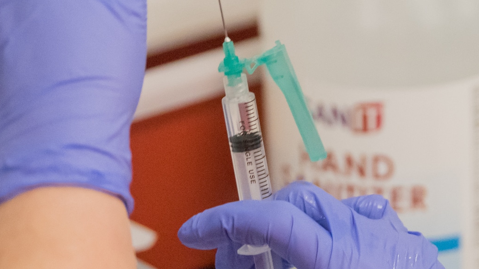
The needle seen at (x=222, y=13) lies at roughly 321 mm from the camera.
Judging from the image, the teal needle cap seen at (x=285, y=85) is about 55 mm long.
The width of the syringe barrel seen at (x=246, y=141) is 12 mm.
